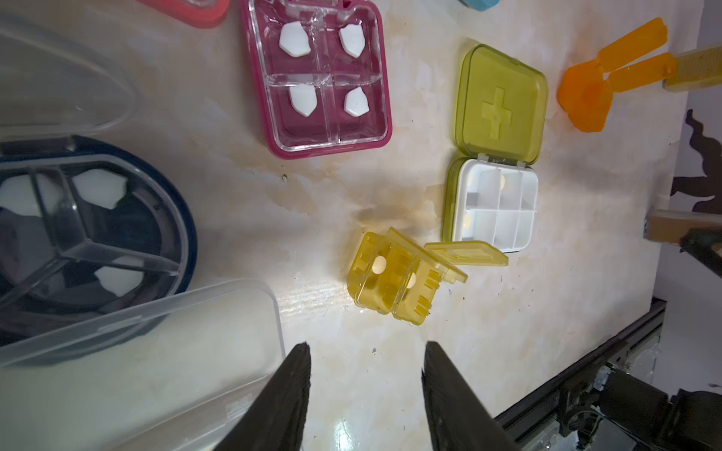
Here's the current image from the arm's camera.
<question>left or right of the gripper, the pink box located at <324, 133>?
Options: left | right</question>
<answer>left</answer>
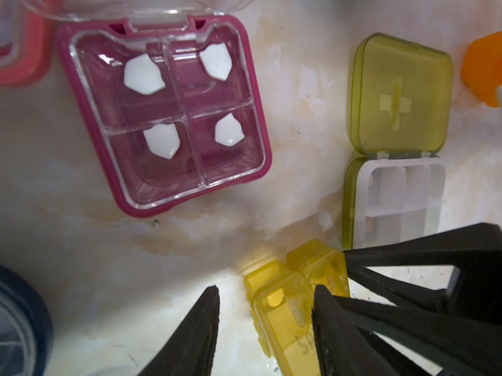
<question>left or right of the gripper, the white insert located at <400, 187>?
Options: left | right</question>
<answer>right</answer>
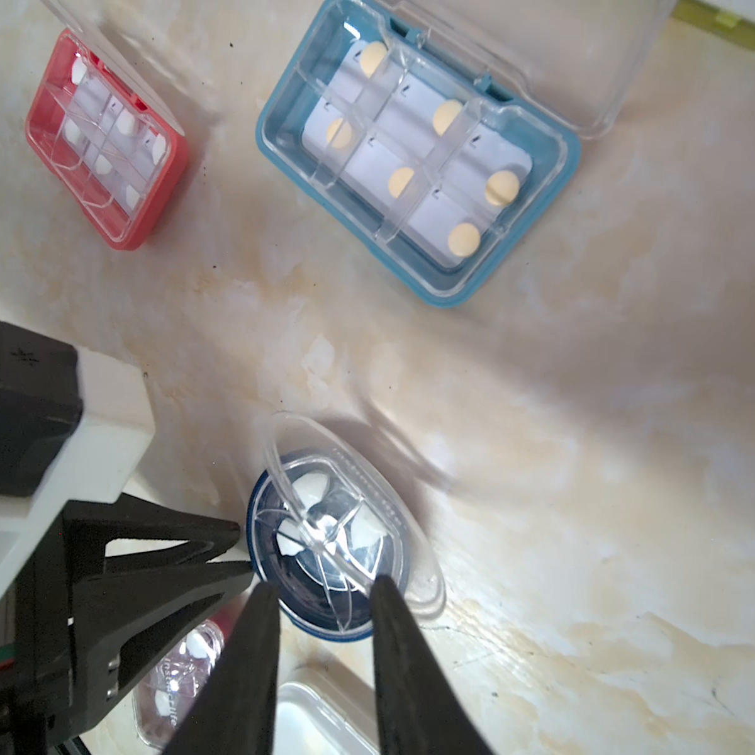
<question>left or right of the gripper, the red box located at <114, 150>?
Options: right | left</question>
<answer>left</answer>
